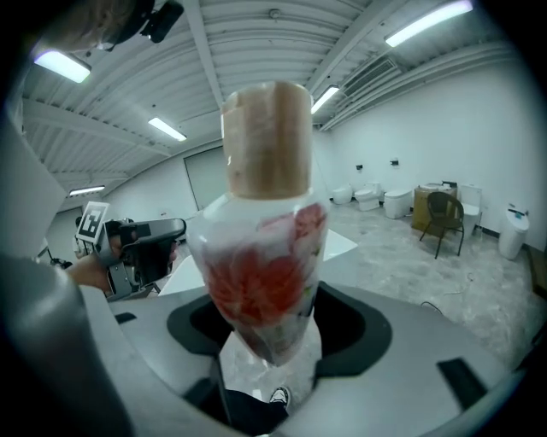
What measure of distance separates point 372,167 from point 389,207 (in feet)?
4.994

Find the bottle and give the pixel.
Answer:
(262, 255)

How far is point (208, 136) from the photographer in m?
3.384

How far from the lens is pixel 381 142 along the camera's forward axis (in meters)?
2.438

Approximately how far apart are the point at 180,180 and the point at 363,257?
5158mm

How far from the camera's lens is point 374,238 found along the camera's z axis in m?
1.781

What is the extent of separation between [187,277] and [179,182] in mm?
3929

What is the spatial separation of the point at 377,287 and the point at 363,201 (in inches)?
99.33

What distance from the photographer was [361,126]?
2.805 metres

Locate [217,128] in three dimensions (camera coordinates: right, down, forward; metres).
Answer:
(-1.744, -2.696, 3.213)

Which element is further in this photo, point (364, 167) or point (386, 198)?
point (364, 167)

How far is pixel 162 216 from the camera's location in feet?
11.590

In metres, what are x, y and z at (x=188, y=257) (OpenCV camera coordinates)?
(-1.007, 0.451, 1.291)

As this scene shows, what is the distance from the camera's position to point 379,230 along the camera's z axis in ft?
6.443

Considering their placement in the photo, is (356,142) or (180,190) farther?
(180,190)

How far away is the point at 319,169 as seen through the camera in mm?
4415

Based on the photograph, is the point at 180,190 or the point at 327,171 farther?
the point at 327,171

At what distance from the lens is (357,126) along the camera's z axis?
9.564 feet
